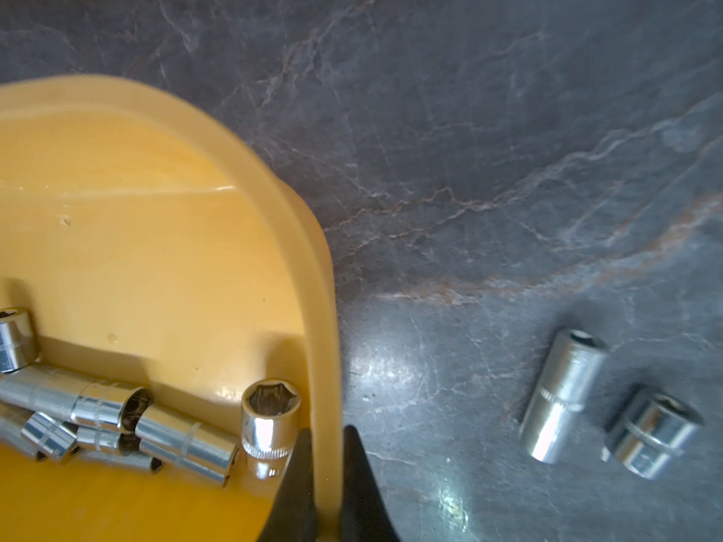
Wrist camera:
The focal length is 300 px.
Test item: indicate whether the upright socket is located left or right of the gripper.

left

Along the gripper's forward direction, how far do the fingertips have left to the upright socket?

16 mm

